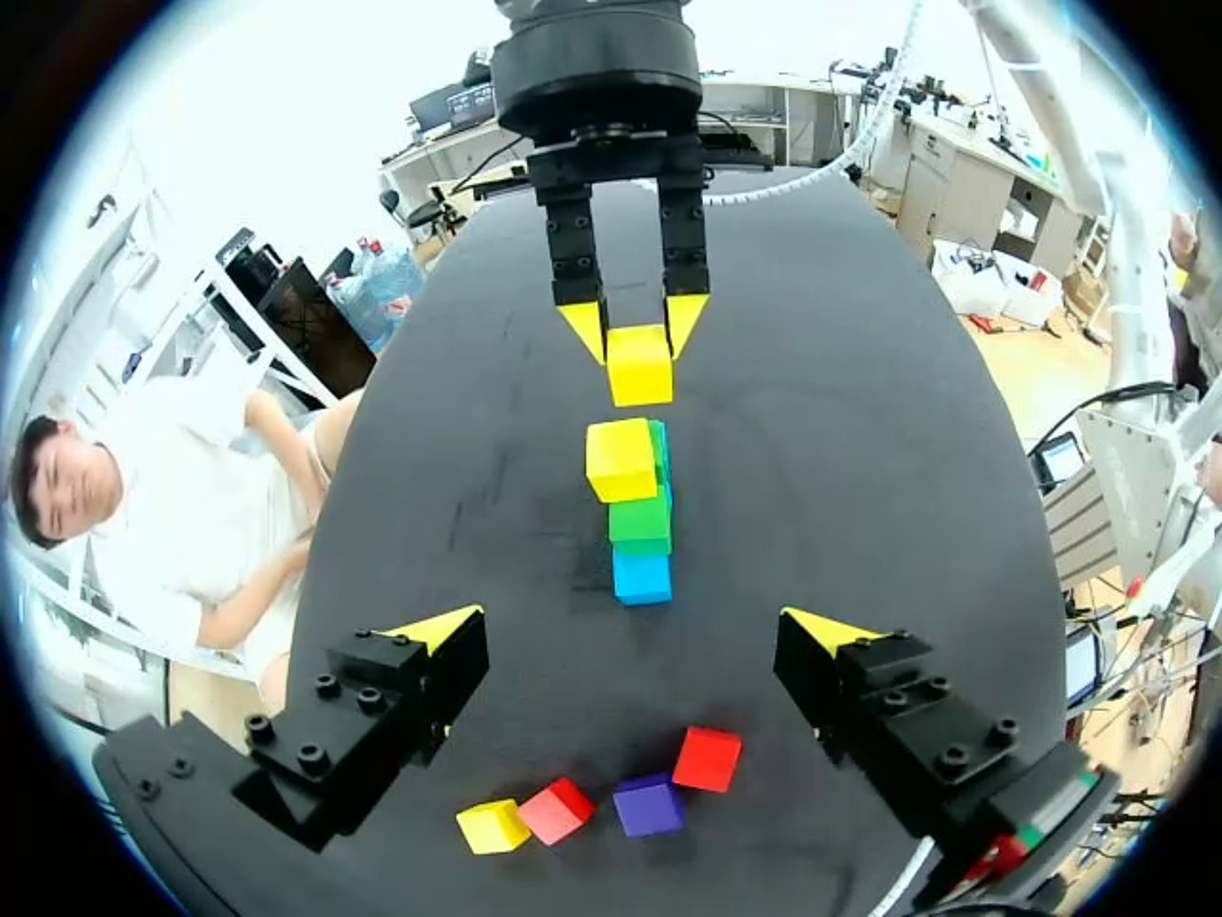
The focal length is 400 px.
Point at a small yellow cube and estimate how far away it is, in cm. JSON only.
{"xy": [638, 352], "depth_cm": 19.2}
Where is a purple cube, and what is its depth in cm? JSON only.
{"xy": [646, 801], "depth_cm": 15.6}
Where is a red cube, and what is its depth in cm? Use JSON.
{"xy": [711, 753], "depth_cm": 16.5}
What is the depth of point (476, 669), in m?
0.090
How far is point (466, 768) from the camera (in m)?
0.196
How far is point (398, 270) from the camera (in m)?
1.546
